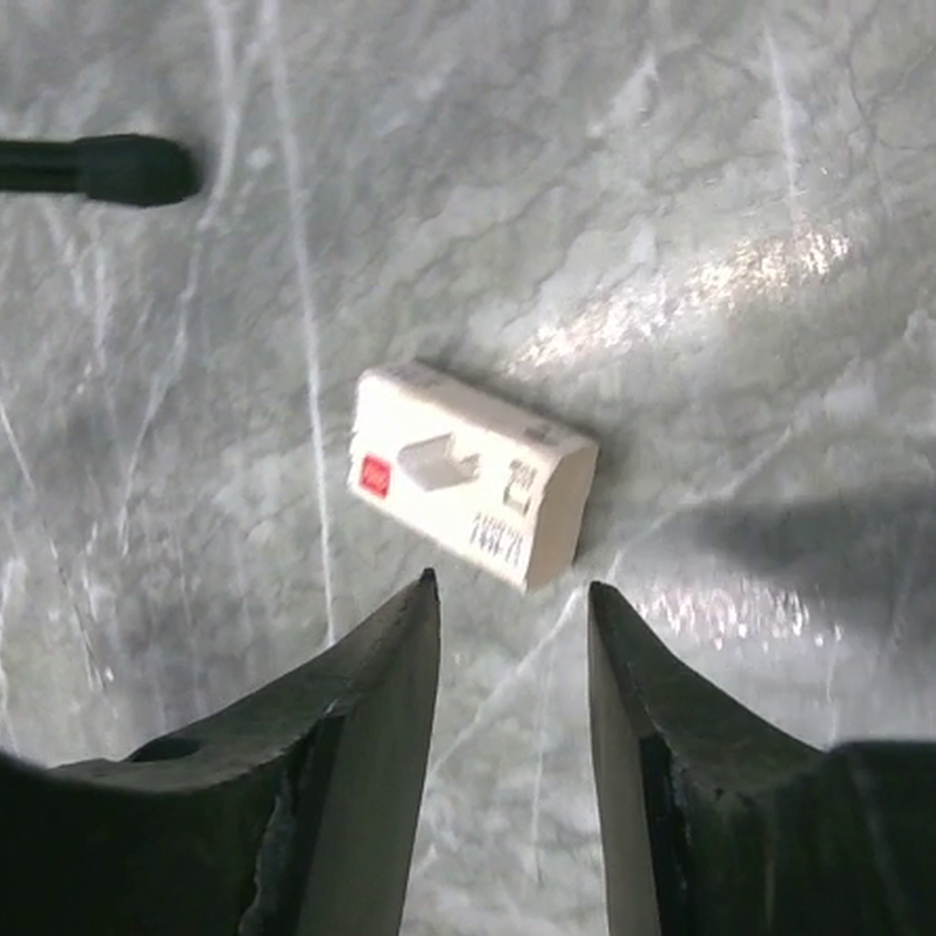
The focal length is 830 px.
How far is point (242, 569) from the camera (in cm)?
25.9
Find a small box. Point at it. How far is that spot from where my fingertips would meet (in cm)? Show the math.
Where the fingertips would meet: pixel (510, 602), depth ≈ 14.9 cm
Small box: pixel (479, 473), depth ≈ 16.9 cm
Ahead = object depth - fingertip depth = 16.9 - 14.9 = 2.0 cm
Right of the fingertips ≈ -0.7 cm
Down from the fingertips ≈ -2.4 cm
Total distance = sqrt(ahead^2 + right^2 + down^2) = sqrt(2.0^2 + (-0.7)^2 + (-2.4)^2) = 3.2 cm
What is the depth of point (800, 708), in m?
0.159
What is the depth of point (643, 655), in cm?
10.5
